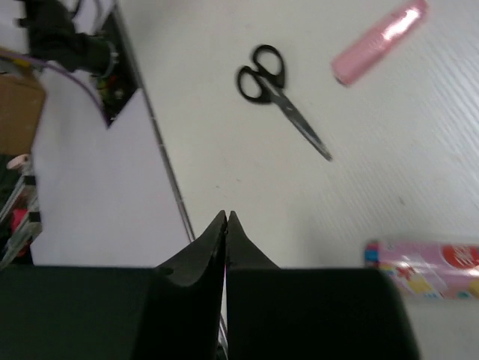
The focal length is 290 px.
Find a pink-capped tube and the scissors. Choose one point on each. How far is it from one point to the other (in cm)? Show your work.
Pink-capped tube: at (375, 44), depth ≈ 25.9 cm
Scissors: at (266, 80), depth ≈ 33.1 cm
Offset across the image ≈ 9.0 cm
Depth offset = 33.1 - 25.9 = 7.2 cm
Total distance = sqrt(offset across the image^2 + depth offset^2) = sqrt(9.0^2 + 7.2^2) = 11.5 cm
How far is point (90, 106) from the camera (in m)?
0.608
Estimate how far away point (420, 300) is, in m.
0.237
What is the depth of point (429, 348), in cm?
23.2
